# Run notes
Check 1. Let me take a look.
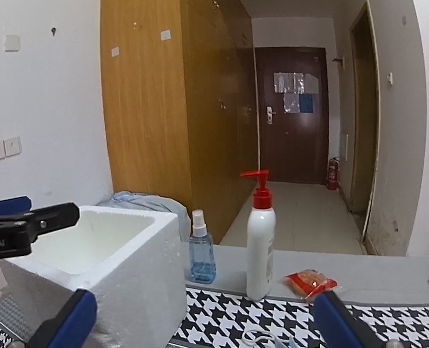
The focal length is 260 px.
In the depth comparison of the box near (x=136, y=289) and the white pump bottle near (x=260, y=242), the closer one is the box.
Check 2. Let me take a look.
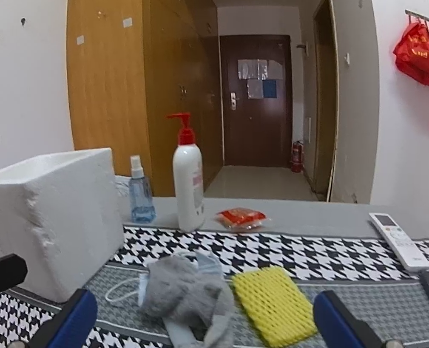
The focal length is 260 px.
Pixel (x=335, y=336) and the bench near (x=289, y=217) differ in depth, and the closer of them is pixel (x=335, y=336).
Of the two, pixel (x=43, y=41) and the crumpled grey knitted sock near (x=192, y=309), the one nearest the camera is the crumpled grey knitted sock near (x=192, y=309).
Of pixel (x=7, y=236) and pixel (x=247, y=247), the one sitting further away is pixel (x=247, y=247).
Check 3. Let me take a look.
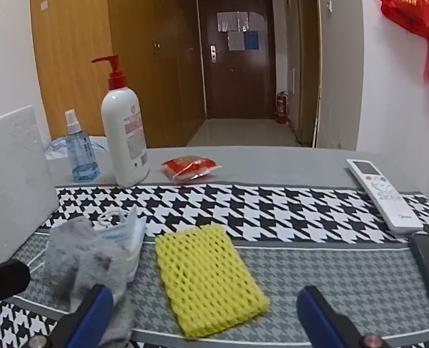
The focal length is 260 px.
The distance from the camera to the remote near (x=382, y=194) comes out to 286 millimetres.
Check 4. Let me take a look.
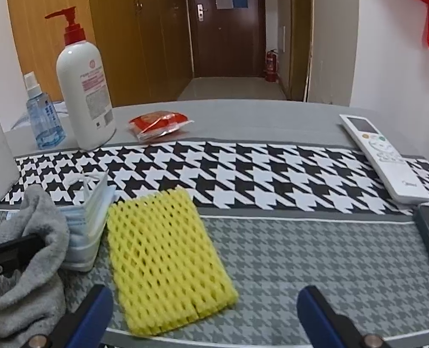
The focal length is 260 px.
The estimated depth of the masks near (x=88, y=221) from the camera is 163 millimetres.
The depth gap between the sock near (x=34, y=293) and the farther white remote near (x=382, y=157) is 129 millimetres.
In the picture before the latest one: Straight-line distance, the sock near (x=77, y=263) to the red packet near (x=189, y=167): 225 millimetres.
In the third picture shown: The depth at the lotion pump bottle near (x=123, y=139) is 350 millimetres.
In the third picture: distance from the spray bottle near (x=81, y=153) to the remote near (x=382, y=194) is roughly 462 millimetres
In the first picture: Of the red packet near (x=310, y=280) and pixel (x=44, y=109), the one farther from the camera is pixel (x=44, y=109).
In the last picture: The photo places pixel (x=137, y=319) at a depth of 122 millimetres.
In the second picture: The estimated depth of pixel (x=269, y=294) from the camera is 258 millimetres.
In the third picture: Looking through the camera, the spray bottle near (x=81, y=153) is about 404 millimetres away.
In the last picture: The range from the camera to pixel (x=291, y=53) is 2417 millimetres.
